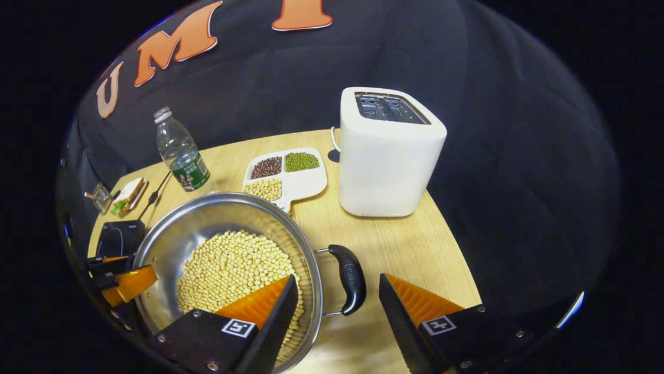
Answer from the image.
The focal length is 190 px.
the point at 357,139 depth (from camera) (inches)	7.4
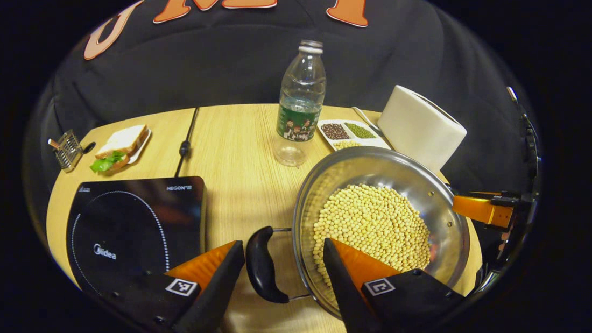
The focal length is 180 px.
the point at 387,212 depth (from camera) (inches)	9.3
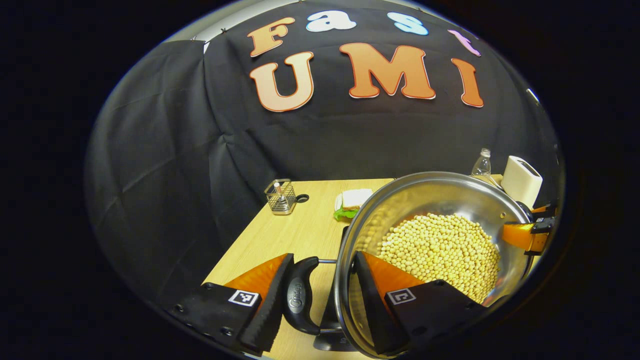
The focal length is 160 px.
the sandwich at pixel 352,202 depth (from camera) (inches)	17.7
